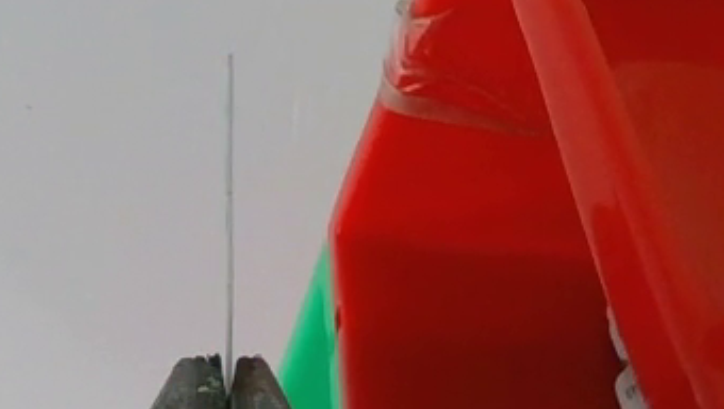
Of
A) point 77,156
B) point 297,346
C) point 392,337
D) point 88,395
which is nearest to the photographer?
point 392,337

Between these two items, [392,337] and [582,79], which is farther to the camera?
[392,337]

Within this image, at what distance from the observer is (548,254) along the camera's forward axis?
0.25 meters

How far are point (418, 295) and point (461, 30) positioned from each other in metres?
0.07

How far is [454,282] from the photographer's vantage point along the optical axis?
0.804ft

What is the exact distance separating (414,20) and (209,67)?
187 millimetres

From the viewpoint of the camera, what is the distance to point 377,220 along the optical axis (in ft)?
0.79

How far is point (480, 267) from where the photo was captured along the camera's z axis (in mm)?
250

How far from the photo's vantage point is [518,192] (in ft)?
0.78

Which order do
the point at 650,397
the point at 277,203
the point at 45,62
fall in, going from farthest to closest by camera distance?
the point at 277,203, the point at 45,62, the point at 650,397

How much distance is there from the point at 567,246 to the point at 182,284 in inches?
9.33

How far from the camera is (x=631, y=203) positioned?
0.367ft

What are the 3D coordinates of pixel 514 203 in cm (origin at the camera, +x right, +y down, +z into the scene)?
(3.8, 0.0, 24.0)

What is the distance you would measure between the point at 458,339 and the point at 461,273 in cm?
2.0

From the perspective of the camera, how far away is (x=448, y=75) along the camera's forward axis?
206mm

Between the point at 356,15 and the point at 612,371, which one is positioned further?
the point at 356,15

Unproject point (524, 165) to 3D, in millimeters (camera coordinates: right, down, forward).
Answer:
(39, -9, 231)

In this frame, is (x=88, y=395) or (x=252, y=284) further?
(x=88, y=395)

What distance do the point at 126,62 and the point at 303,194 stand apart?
0.10 m

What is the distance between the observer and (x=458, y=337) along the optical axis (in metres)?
0.23

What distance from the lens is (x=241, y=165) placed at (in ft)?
1.32

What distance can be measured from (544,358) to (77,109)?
0.742 ft

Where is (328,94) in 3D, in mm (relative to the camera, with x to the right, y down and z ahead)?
(-15, -45, 384)
